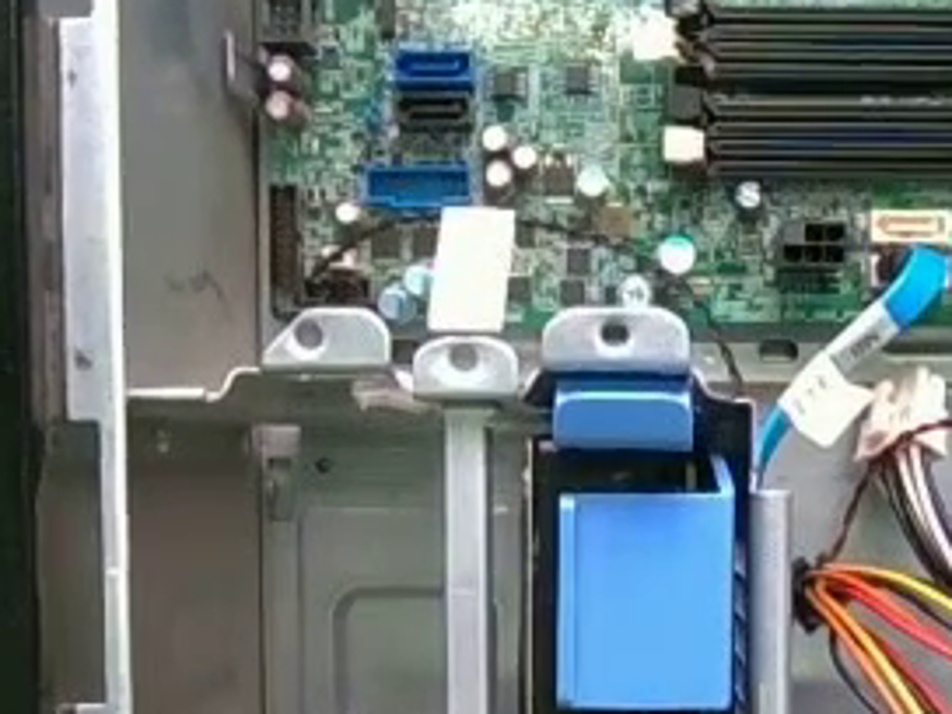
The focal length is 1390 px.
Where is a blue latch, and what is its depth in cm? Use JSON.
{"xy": [649, 558], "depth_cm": 16.6}
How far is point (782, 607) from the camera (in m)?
0.178
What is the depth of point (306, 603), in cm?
32.0
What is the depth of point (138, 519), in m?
0.230
